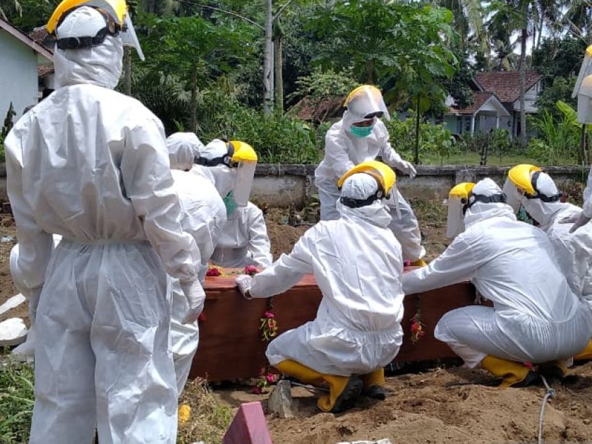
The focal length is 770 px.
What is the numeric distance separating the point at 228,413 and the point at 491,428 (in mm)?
1376

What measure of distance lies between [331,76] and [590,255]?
16.4 meters

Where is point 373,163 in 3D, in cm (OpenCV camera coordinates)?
(50, -37, 490)

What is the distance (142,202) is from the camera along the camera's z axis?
9.11 ft

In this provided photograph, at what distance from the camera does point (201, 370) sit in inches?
196

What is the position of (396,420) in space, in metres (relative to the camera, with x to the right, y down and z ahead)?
(0.53, 1.04, 3.97)

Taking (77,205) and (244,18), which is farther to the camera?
(244,18)

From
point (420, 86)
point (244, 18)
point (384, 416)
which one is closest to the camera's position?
point (384, 416)

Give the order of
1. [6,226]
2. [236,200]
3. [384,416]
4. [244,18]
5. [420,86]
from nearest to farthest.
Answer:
[384,416], [236,200], [6,226], [420,86], [244,18]

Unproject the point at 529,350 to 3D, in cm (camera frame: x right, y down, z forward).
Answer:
(140, 77, 455)

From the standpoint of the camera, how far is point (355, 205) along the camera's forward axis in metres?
4.55

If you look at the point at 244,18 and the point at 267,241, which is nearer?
the point at 267,241

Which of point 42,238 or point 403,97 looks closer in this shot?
point 42,238

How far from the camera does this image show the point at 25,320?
20.9 feet

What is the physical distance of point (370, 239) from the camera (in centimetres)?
446

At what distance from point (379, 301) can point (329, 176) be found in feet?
9.05

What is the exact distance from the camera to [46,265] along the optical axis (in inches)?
121

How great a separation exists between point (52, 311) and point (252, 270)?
231 cm

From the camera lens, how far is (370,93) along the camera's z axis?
6733 mm

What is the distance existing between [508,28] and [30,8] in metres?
19.4

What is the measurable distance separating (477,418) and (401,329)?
0.85 m

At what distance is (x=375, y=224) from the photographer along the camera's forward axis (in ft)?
15.0

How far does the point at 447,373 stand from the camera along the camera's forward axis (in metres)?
5.19
